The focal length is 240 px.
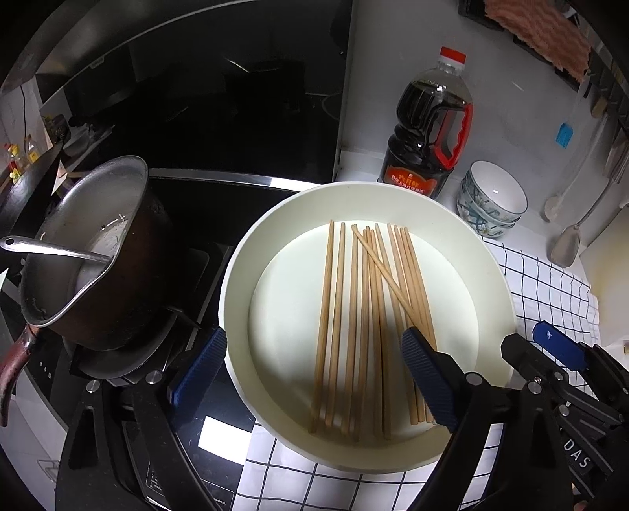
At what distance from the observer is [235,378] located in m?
0.147

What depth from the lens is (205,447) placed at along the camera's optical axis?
16.7cm

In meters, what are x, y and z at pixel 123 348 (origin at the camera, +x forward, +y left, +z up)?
(0.188, 0.207, -0.093)

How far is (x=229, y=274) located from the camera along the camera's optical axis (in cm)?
19.1

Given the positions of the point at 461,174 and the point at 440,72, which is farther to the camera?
the point at 461,174

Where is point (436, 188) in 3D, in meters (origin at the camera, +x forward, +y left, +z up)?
(0.291, -0.168, 0.102)

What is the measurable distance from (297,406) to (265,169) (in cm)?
33.2

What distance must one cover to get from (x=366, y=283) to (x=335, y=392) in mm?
119

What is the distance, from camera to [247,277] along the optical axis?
0.226 metres

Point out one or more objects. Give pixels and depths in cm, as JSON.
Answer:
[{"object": "white basin", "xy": [393, 199], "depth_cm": 27.5}]

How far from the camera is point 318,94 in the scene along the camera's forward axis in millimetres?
244

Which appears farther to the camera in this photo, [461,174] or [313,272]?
[461,174]

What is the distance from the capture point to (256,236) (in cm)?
22.5

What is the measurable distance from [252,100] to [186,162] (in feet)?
0.626

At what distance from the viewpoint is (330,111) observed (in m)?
0.262

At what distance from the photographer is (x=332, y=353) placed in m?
0.215

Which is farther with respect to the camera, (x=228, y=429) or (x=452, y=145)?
(x=452, y=145)

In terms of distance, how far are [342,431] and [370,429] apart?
26 millimetres
